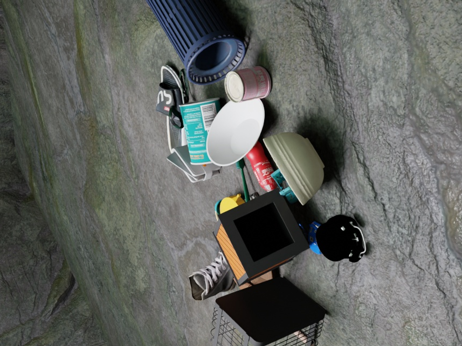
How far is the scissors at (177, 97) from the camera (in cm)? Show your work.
Edges: (172, 67), (180, 128)
True span parallel to the image plane: about 15.6 cm
Span in the image = sqrt((180 - 172)^2 + (128 - 67)^2) = 62 px
Focal length: about 490 px
Distance = focal length * true span / span in the image = 490 * 15.6 / 62 = 123.3 cm
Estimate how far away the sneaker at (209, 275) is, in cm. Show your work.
Edges: (191, 291), (232, 271)
True span parallel to the image plane: about 12.5 cm
Span in the image = sqrt((232 - 191)^2 + (291 - 271)^2) = 46 px
Distance = focal length * true span / span in the image = 490 * 12.5 / 46 = 133.2 cm
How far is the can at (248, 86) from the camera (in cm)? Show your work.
Edges: (224, 88), (271, 81)
True span parallel to the image plane: about 10.0 cm
Span in the image = sqrt((271 - 224)^2 + (88 - 81)^2) = 48 px
Distance = focal length * true span / span in the image = 490 * 10.0 / 48 = 102.1 cm
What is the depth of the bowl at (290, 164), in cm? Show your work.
Edges: (291, 132), (291, 202)
True span parallel to the image plane: about 13.6 cm
Span in the image = 202 - 132 = 70 px
Distance = focal length * true span / span in the image = 490 * 13.6 / 70 = 95.2 cm
